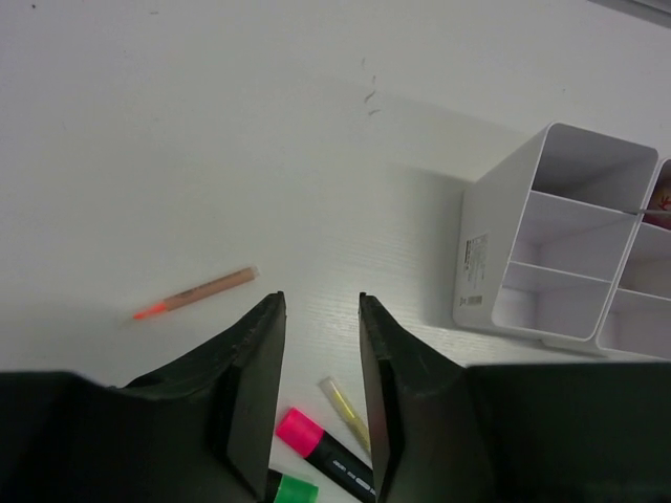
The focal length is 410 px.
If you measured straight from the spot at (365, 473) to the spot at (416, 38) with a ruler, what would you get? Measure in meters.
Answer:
roughly 0.434 meters
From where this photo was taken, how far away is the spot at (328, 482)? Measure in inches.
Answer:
Approximately 13.3 inches.
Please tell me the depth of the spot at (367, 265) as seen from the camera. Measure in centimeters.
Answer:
That's 38.3 centimeters.
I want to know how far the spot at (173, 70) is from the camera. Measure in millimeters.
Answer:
385 millimeters from the camera.
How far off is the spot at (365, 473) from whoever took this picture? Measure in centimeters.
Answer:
The camera is 33.4 centimeters from the spot at (365, 473).
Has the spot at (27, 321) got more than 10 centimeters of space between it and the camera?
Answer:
yes
